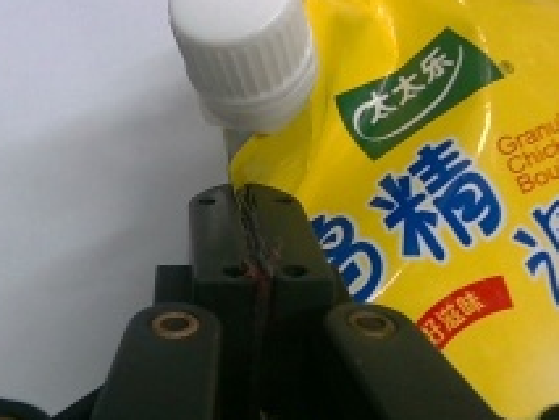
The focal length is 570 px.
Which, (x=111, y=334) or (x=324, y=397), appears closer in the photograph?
(x=324, y=397)

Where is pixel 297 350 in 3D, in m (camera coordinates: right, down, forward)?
(0.002, 0.020, 0.082)

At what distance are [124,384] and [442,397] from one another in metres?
0.033

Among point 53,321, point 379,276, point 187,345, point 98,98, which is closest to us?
point 187,345

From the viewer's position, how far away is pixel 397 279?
103 millimetres

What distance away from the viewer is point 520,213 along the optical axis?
119 millimetres

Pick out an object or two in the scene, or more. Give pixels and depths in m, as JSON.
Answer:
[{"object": "white screw cap", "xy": [242, 35], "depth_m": 0.088}]

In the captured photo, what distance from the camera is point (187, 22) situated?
0.089 meters

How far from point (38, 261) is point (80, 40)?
6.5 centimetres

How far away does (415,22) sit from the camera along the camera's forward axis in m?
0.132

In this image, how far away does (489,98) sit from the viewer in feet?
0.391

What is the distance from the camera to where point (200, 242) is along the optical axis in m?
0.088

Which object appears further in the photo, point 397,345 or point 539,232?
point 539,232

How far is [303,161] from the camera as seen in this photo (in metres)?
0.116

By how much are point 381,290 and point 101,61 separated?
99 millimetres

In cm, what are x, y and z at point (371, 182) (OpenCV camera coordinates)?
(1.7, -0.5, 11.6)

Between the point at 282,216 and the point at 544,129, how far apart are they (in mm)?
57

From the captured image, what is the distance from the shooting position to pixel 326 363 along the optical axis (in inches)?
2.91
